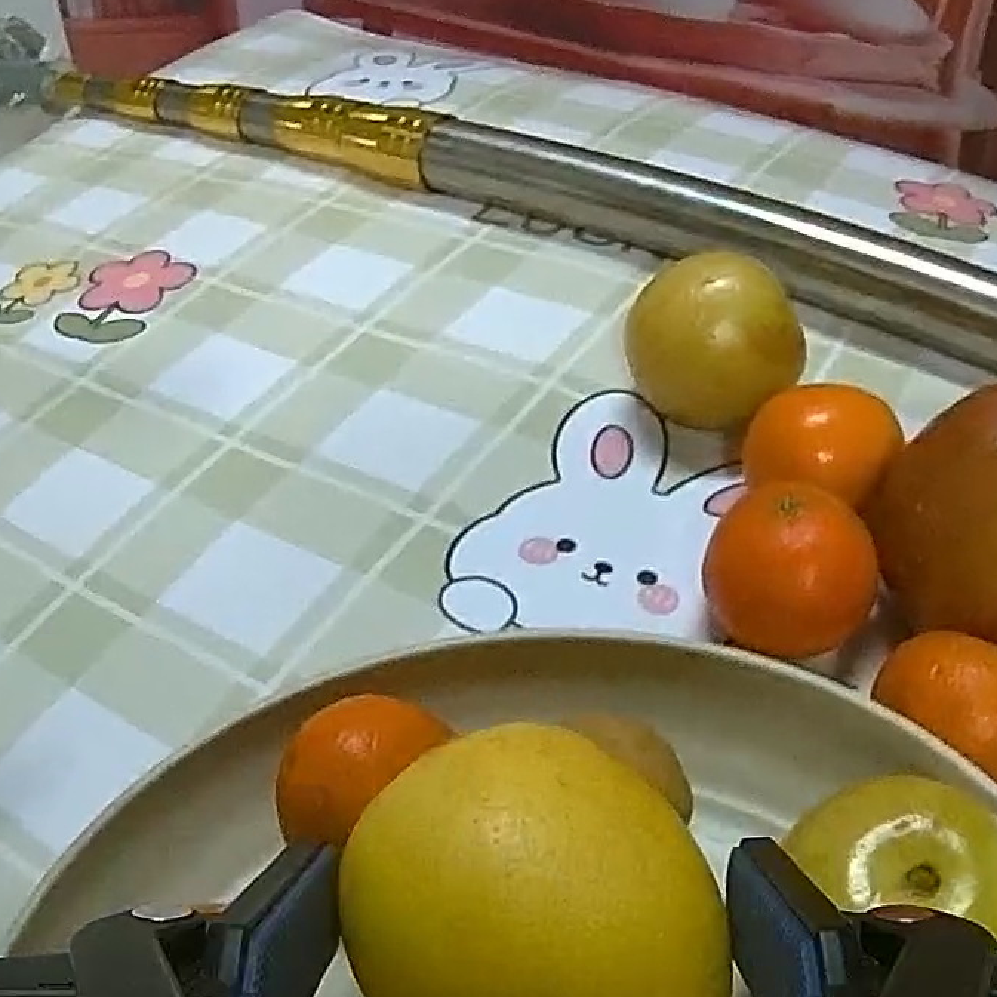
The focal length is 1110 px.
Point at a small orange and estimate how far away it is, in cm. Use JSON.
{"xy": [348, 760], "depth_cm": 16.2}
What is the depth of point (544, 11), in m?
0.648
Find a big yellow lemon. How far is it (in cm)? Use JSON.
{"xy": [535, 914], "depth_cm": 11.7}
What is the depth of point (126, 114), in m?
0.468
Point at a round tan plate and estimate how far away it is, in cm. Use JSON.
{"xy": [113, 842], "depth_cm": 16.4}
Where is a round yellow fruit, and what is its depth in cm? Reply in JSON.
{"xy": [716, 339], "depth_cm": 27.6}
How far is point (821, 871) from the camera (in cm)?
16.5
